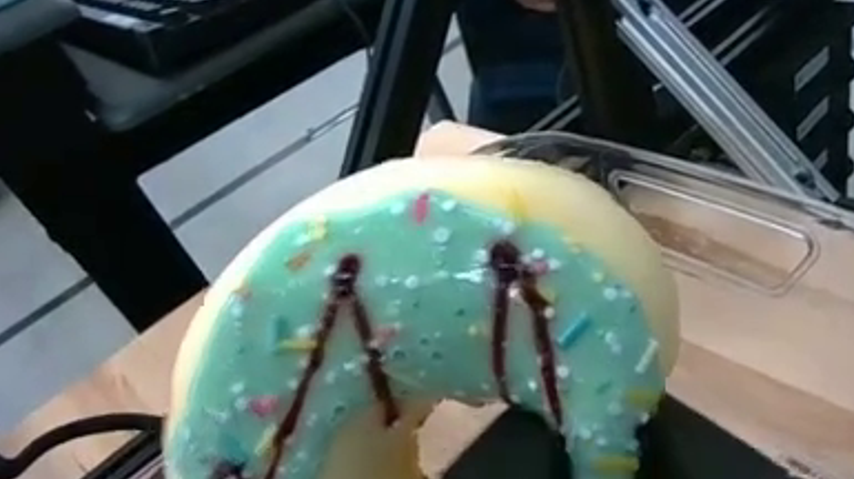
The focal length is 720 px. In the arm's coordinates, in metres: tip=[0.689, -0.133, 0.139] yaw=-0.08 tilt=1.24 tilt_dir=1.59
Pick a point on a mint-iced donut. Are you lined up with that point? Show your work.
Mint-iced donut: pixel (424, 380)
Spot straight below the gripper: (596, 411)
Error right in the image ≈ -0.017 m
Error up in the image ≈ -0.009 m, after correcting for the viewing angle (in raw pixels, the point is above the landing spot)
Image right, in the arm's axes = (cos(yaw), sin(yaw)) = (cos(-0.08), sin(-0.08)) = (0.997, -0.080)
Image up, in the arm's axes = (-sin(yaw), cos(yaw)) = (0.080, 0.997)
Move = error right * image right + error up * image up = -0.017 * (0.997, -0.080) + (-0.009) * (0.080, 0.997) = (-0.018, -0.008) m
New position = tip + move = (0.689, -0.133) + (-0.018, -0.008) = (0.671, -0.141) m
Distance to move = sqrt((-0.018)^2 + (-0.008)^2) = 0.01970 m
Lined up (within 0.02 m)? 0.01970 < 0.02, so yes
